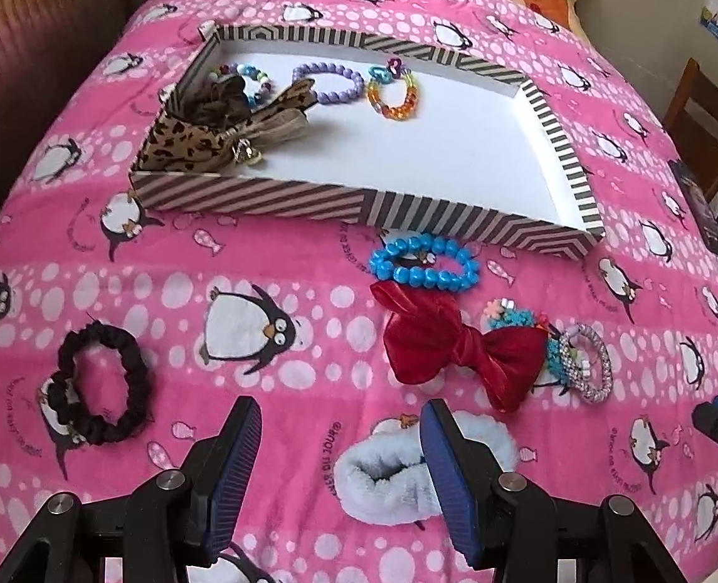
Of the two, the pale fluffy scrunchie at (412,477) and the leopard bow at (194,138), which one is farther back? the leopard bow
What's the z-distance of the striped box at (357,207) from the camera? 22.9 centimetres
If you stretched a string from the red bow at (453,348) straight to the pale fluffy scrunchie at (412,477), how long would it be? 7.8 centimetres
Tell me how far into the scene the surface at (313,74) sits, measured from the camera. 32.6 centimetres
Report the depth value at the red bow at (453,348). 20.2 centimetres
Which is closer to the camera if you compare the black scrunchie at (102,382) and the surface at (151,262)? the black scrunchie at (102,382)
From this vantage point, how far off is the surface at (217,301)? 20.8 centimetres
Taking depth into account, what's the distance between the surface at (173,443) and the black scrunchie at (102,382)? 5.4 centimetres
